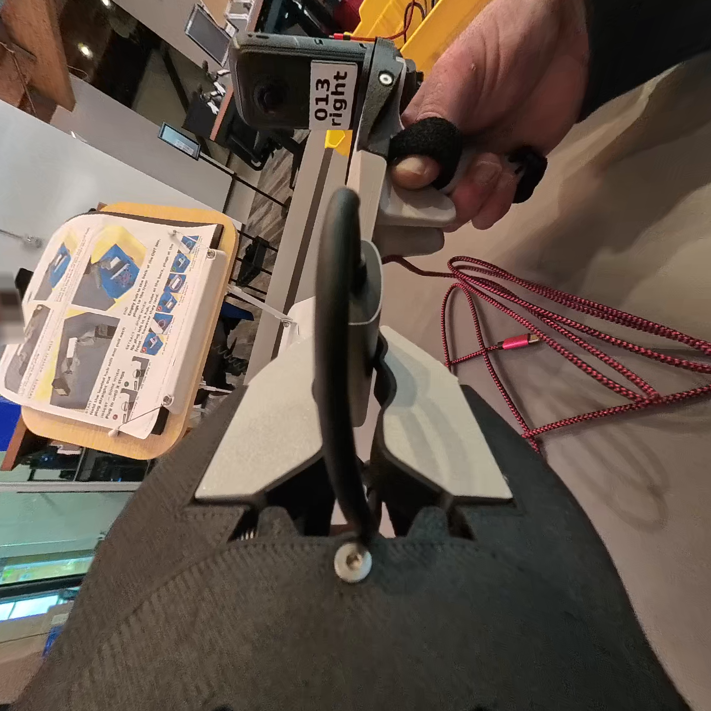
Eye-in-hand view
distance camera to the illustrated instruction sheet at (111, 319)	40 cm.
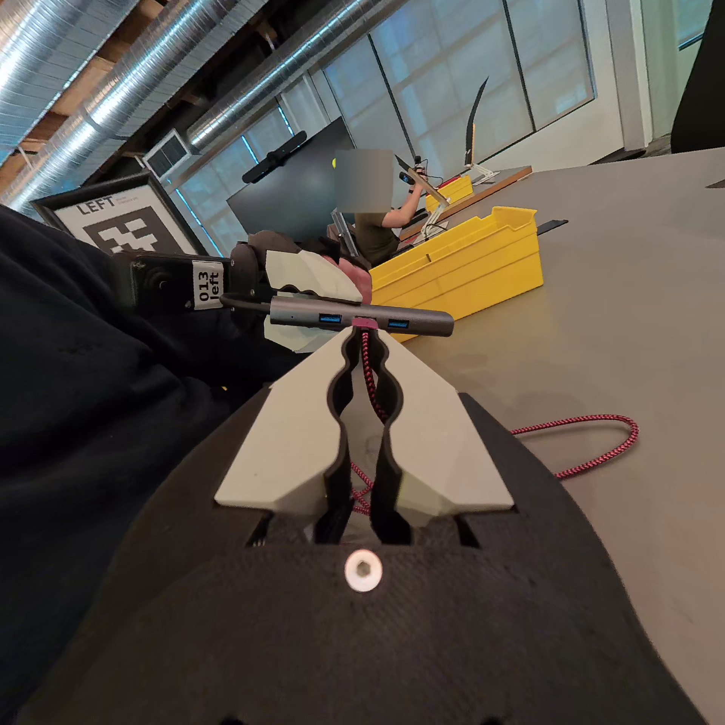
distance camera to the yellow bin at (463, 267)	43 cm.
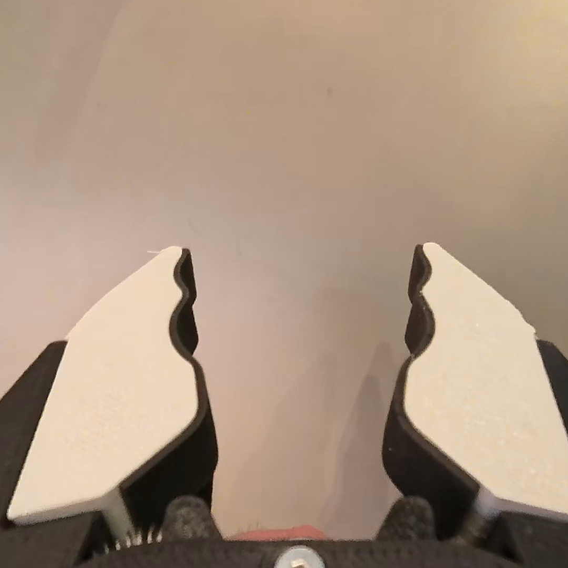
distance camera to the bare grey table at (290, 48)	21 cm.
